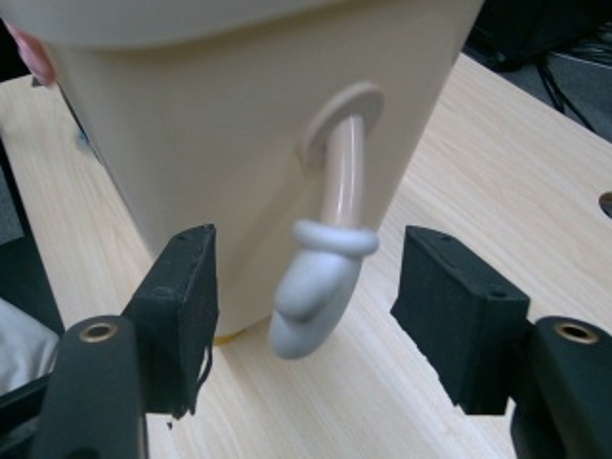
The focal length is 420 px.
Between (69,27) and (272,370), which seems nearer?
(69,27)

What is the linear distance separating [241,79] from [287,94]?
0.017 m

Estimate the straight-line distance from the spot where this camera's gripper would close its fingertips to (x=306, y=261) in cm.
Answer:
1.8

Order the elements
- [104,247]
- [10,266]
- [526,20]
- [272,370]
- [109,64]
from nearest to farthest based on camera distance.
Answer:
[109,64], [272,370], [104,247], [10,266], [526,20]

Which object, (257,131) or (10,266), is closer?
(257,131)

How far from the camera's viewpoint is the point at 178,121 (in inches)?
4.56

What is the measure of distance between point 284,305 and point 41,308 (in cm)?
37.4

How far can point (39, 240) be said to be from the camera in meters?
0.368

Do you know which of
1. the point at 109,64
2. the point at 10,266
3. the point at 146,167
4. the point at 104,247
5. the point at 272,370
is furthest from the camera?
the point at 10,266

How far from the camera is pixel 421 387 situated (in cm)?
31.6

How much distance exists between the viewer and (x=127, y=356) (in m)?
0.060

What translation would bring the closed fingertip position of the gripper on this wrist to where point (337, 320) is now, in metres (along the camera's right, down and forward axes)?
(0.011, 0.024, 0.027)

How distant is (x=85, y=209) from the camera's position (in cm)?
39.3

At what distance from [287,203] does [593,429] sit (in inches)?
5.14

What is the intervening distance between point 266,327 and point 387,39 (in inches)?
9.88

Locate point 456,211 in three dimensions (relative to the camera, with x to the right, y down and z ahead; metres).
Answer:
(0.148, -0.018, 0.426)

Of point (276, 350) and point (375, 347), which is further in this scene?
point (375, 347)

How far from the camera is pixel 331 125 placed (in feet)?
0.472

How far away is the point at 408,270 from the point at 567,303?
33.9 centimetres

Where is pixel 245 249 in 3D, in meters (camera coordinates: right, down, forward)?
(-0.027, 0.009, 0.185)

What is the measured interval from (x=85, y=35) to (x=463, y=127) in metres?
0.497

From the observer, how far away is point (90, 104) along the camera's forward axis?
0.111m

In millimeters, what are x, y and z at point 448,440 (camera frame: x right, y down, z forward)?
(98, 147, 295)

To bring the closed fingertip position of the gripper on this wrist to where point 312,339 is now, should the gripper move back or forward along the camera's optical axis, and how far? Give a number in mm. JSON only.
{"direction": "forward", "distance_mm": 24}

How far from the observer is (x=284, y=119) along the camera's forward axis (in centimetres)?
13.4

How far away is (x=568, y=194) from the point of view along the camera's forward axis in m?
0.454

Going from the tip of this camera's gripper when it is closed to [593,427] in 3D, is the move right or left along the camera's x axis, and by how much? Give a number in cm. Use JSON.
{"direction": "right", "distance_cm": 3.5}
